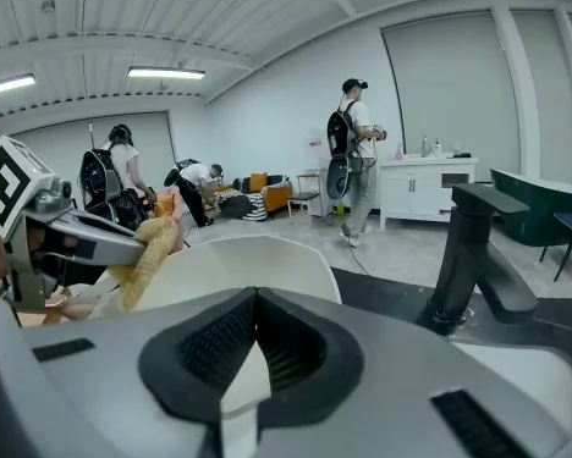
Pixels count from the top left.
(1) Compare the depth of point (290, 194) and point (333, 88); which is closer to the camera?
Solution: I'd say point (333, 88).
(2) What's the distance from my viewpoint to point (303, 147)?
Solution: Close to 2.75 m.
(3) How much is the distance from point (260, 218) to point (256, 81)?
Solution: That's roughly 2.62 m.
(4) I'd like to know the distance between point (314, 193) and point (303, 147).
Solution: I'd say 0.81 m.
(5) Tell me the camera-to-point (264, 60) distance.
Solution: It's about 2.41 m away.
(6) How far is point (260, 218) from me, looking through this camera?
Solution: Approximately 2.97 m.
